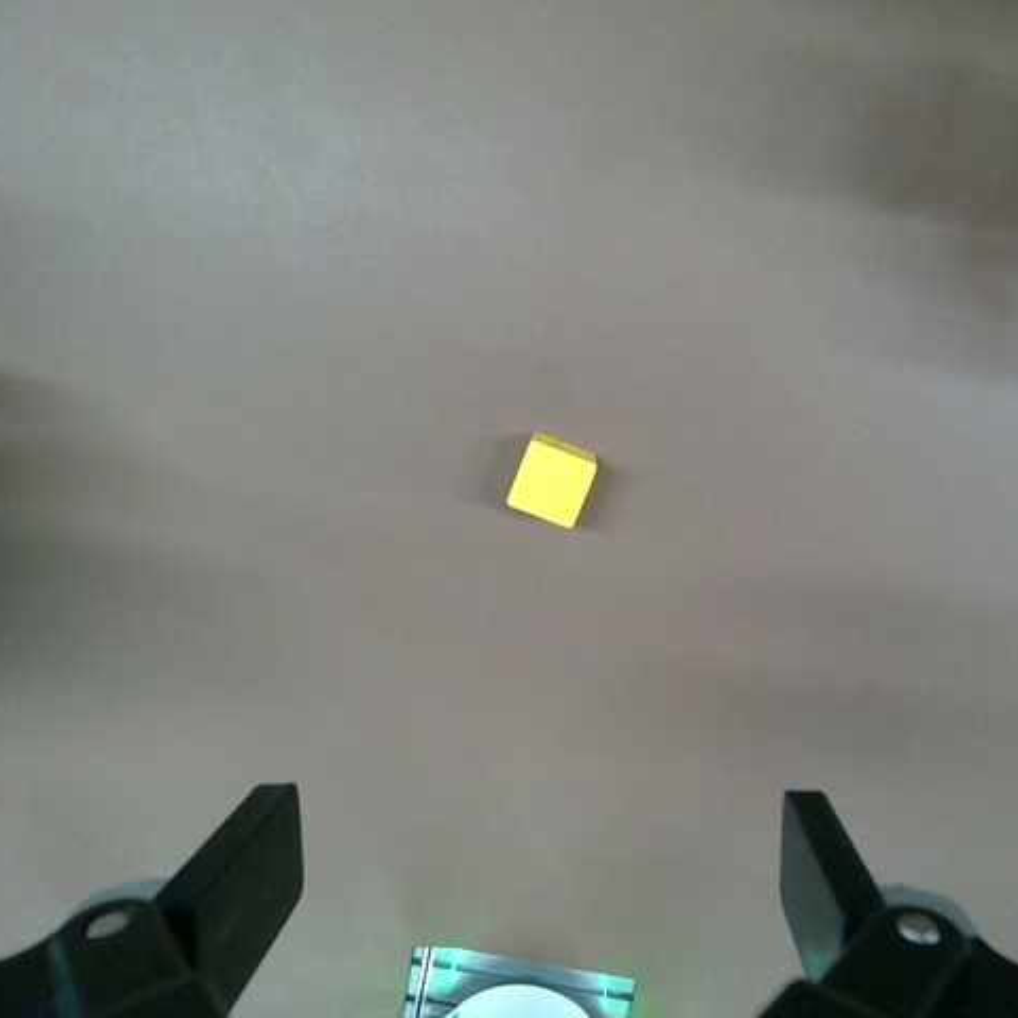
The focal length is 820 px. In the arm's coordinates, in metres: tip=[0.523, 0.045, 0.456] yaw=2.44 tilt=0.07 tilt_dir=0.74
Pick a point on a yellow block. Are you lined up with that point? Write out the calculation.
Yellow block: pixel (552, 482)
Going straight down, the gripper lands at: (587, 487)
Error right in the image ≈ -0.024 m
Error up in the image ≈ 0.004 m
Image right, in the arm's axes = (cos(yaw), sin(yaw)) = (cos(2.44), sin(2.44)) = (-0.764, 0.645)
Image up, in the arm's axes = (-sin(yaw), cos(yaw)) = (-0.645, -0.764)
Move = error right × image right + error up × image up = -0.024 × (-0.764, 0.645) + 0.004 × (-0.645, -0.764) = (0.016, -0.019) m
New position = tip + move = (0.523, 0.045) + (0.016, -0.019) = (0.539, 0.026) m
Distance to move = √(0.016² + (-0.019)²) = 0.025 m
Lined up (within 0.02 m)? 0.025 ≥ 0.02, so no
